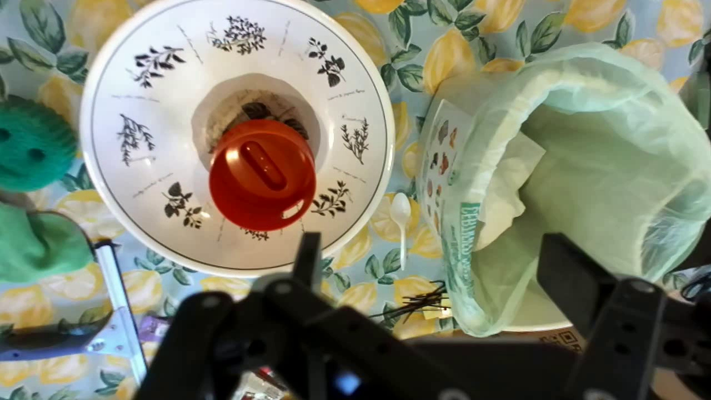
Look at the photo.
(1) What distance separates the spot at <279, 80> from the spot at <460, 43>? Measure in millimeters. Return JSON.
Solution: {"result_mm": 229}
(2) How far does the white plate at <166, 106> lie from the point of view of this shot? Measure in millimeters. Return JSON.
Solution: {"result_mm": 462}
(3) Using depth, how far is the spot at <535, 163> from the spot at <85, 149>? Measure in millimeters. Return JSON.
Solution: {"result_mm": 501}
